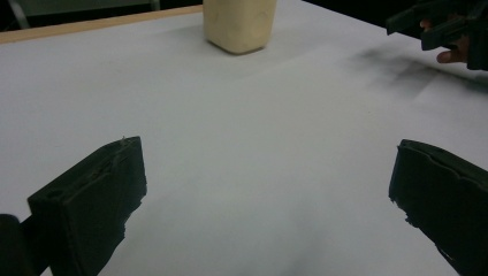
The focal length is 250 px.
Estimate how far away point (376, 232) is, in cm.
17.5
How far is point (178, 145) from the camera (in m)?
0.214
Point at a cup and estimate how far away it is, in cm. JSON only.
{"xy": [238, 23], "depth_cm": 32.4}
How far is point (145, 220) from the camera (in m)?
0.162
